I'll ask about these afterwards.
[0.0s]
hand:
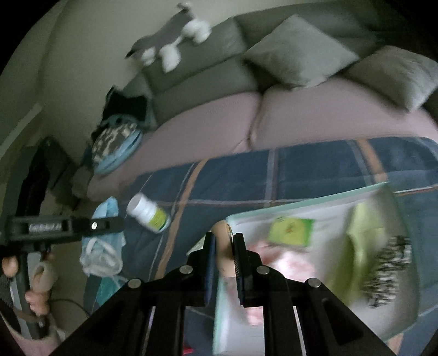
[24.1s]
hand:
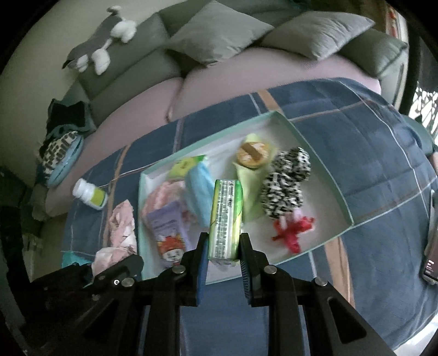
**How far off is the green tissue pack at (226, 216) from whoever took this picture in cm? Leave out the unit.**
11.9

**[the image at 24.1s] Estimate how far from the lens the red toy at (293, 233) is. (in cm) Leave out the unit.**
16.9

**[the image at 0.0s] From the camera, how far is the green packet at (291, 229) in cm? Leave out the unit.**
21.6

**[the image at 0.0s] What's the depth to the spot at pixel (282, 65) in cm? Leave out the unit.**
50.4

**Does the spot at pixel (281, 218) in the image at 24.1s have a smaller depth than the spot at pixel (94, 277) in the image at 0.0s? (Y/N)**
Y

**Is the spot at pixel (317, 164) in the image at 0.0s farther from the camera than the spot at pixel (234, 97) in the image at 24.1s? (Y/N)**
N

